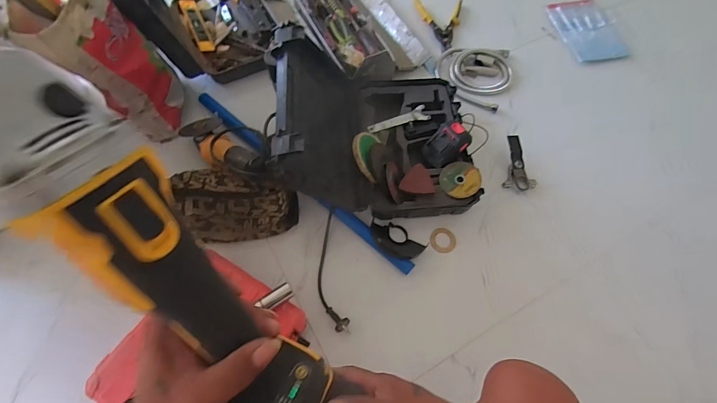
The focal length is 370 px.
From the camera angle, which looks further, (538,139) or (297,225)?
(538,139)

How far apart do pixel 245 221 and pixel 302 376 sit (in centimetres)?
52.9

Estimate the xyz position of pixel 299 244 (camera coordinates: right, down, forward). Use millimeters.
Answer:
(-134, 96, 827)

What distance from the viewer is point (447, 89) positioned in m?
0.961

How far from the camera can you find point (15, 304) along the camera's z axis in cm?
73.9

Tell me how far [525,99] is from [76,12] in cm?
100.7

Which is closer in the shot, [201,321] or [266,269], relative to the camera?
[201,321]

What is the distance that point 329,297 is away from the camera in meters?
0.777

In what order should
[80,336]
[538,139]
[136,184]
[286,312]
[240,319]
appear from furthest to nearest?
[538,139] > [80,336] > [286,312] > [240,319] > [136,184]

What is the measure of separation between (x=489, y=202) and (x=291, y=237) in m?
0.483

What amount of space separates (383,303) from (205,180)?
0.465 meters

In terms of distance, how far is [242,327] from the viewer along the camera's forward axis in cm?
26.8

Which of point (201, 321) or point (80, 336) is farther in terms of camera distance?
point (80, 336)

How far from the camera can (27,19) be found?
644 millimetres

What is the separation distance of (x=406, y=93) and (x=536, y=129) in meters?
0.351

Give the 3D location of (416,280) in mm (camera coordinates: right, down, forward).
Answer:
(127, 172, 798)

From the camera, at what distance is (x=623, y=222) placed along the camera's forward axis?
984mm

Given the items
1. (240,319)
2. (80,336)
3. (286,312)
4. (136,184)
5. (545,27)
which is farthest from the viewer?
(545,27)

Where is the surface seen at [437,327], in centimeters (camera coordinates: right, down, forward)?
(16.5, 26.3, 76.6)

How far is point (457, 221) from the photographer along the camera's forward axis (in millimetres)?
869

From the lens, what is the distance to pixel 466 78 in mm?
1060

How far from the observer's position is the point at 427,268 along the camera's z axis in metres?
0.811

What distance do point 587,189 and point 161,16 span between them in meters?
1.207
